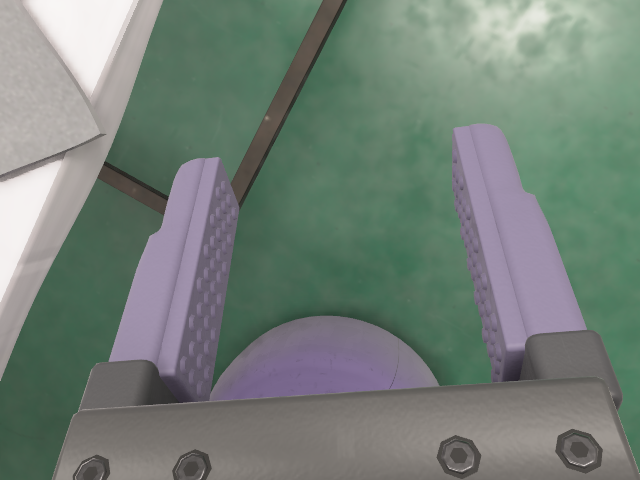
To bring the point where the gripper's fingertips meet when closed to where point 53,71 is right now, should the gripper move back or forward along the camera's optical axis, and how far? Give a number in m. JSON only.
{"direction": "forward", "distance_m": 0.114}

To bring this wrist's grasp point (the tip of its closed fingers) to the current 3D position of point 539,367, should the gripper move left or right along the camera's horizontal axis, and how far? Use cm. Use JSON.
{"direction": "right", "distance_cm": 2.7}

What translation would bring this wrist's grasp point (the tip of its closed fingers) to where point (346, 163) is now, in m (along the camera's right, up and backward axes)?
(0.042, 0.117, -0.844)

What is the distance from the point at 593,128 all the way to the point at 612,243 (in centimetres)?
19.5

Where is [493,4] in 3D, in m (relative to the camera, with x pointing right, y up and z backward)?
(0.282, 0.383, -0.909)

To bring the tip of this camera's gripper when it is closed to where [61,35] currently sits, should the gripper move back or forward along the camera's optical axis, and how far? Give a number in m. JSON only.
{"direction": "forward", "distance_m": 0.116}

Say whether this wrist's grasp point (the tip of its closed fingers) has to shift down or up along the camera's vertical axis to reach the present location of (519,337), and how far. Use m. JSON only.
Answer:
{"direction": "down", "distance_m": 0.031}

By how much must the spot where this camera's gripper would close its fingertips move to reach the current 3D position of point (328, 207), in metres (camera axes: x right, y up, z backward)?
(0.011, 0.041, -0.858)

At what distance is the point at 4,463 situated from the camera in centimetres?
113.9

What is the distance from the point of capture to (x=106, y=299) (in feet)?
3.483

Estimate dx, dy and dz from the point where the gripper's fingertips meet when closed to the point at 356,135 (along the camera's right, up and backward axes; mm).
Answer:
(59, 164, -835)

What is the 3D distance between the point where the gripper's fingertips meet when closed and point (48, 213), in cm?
18.9

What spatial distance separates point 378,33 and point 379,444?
95.1 centimetres

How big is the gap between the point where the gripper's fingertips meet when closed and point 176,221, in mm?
39

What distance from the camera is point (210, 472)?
6.7cm

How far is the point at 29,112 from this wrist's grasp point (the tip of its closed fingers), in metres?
0.183

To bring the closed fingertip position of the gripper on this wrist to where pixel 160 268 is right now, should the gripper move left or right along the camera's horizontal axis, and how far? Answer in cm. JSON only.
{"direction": "left", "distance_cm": 3.4}

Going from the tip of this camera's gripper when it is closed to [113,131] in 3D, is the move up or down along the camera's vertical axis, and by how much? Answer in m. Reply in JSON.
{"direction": "up", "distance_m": 0.038}

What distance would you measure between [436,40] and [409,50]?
0.152 feet

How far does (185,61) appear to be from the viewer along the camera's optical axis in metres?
0.981
